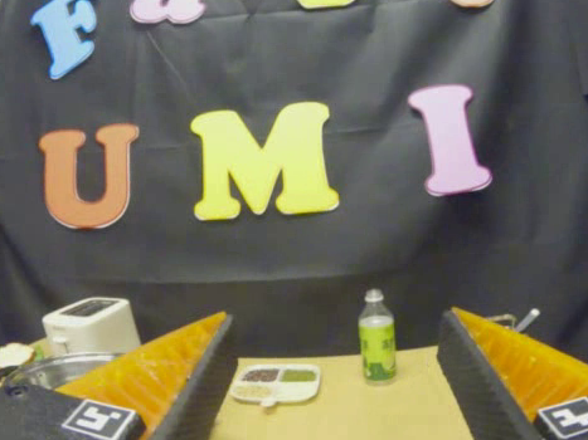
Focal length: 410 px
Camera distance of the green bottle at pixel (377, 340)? 66.1 cm
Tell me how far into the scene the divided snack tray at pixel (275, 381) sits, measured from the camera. 71.7 cm
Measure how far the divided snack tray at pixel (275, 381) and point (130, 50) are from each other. 102.1 cm
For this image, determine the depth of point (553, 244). 88.2 cm
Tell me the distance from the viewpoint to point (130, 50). 98.6 cm
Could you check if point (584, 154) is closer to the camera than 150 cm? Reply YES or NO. YES
